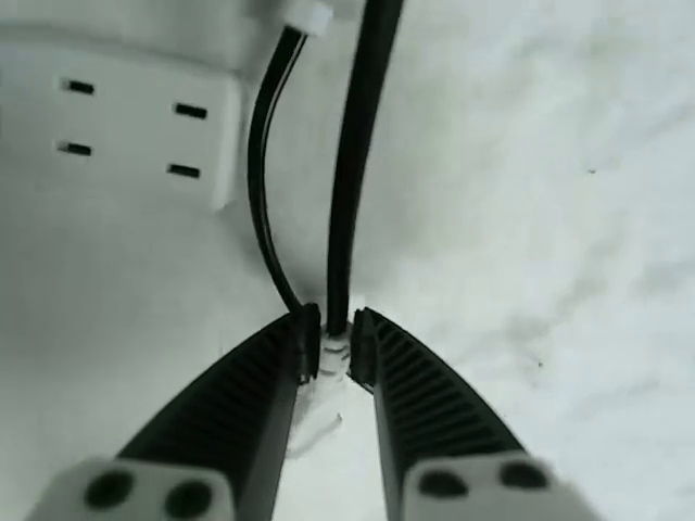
Is the socket block at (x=131, y=121) farther from the camera than the surface at (x=404, y=421)? (Y/N)
Y
The surface at (x=569, y=378) or the surface at (x=129, y=188): which one is nearer the camera?
the surface at (x=129, y=188)
how far away is the small white pinched plug at (x=331, y=356) from the camera in this shot
Give it in cm. No need to be exact.
approximately 13 cm
Work out how far the surface at (x=619, y=174) is from the socket block at (x=131, y=121). Give it in cm. No need to be exact.
approximately 12 cm
What's the depth of the surface at (x=341, y=383) in this frame (cm)? No need to be exact.
approximately 14 cm
What is the distance between the camera and the surface at (x=619, y=174) (cm)? No need to be exact.
approximately 13 cm
